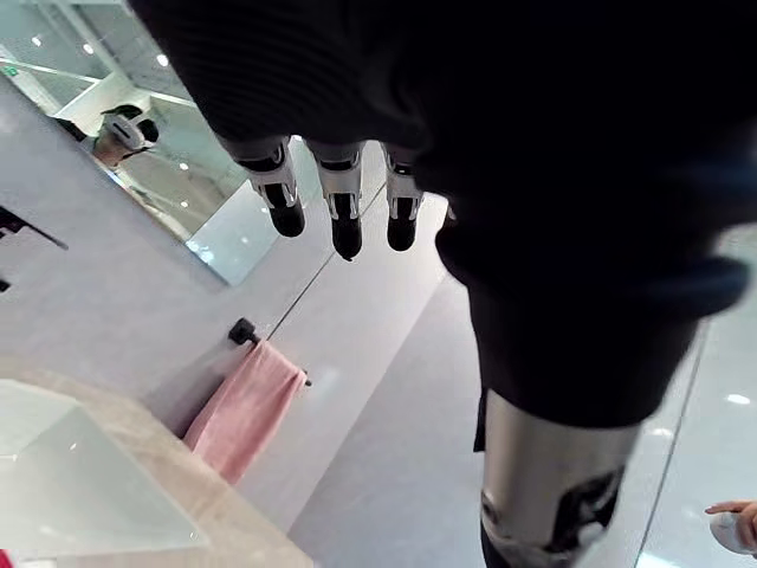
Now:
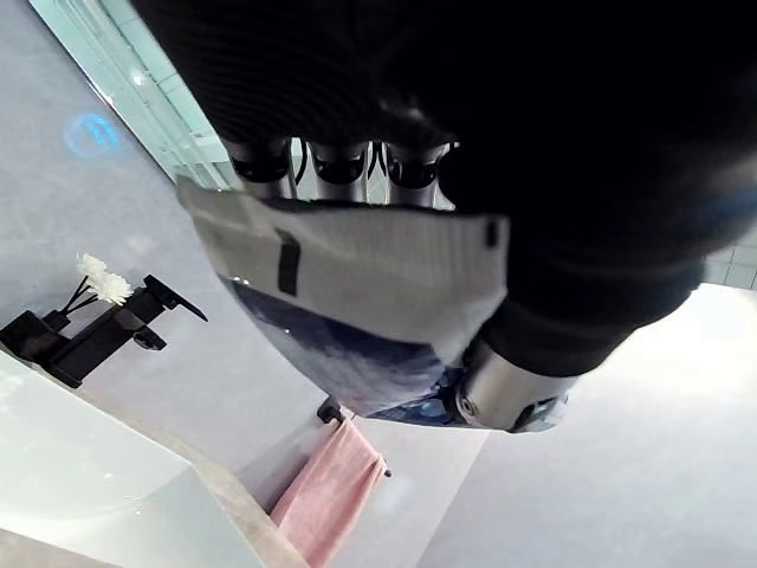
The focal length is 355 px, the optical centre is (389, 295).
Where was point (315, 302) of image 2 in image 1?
moved
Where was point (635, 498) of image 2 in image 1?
hidden
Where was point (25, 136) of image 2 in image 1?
out of view
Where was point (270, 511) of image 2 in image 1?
[184, 433]
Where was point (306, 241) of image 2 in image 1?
moved
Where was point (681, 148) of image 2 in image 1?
on the gripper
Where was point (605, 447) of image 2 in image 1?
hidden
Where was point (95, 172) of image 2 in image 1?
out of view
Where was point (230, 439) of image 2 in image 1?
[127, 369]
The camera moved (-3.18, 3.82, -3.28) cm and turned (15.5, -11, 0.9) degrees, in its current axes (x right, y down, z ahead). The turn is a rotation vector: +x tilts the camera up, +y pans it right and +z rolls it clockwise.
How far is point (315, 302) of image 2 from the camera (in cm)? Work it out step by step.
Same point in image 1: it moved, so can't triangulate
Depth by eye: about 8.2 cm
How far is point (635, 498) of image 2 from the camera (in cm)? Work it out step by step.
Same point in image 1: hidden, so can't triangulate
Depth by eye: about 113.1 cm
